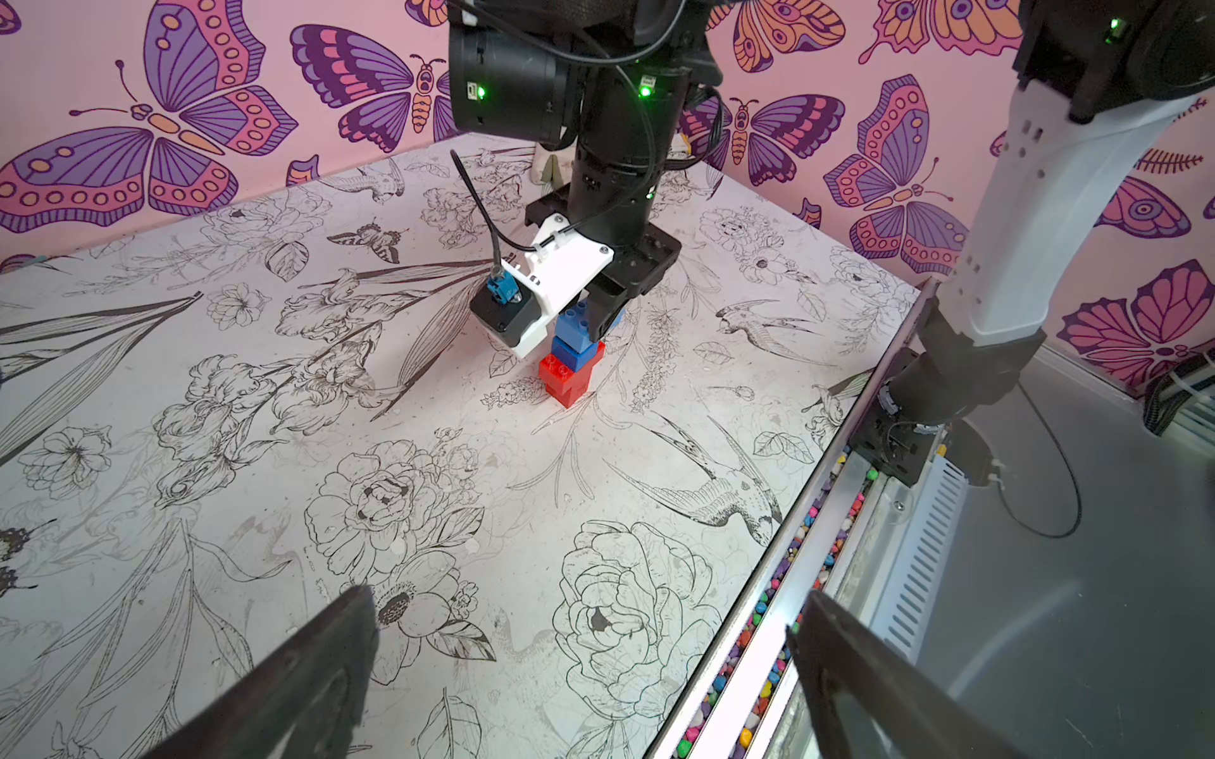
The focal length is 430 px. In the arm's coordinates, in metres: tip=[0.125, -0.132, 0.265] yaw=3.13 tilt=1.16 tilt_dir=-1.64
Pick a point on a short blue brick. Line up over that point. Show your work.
Short blue brick: at (576, 359)
Spot straight below the gripper: (536, 702)
Gap right in the picture ≈ 0.013 m
Gap up in the picture ≈ 0.228 m
Picture right, in the arm's axes = (cos(yaw), sin(yaw)) = (cos(3.13), sin(3.13)) = (-1.000, 0.012)
Picture up, in the arm's axes = (-sin(yaw), cos(yaw)) = (-0.012, -1.000)
Move = gap right · picture right + gap up · picture up = 0.013 · (-1.000, 0.012) + 0.228 · (-0.012, -1.000) = (-0.016, -0.228) m
Target = tip + move = (0.125, -0.132) + (-0.016, -0.228) = (0.109, -0.360) m
Length of the move = √((-0.016)² + (-0.228)²) = 0.229 m
Lined up before moving (within 0.02 m)? 0.229 ≥ 0.02, so no
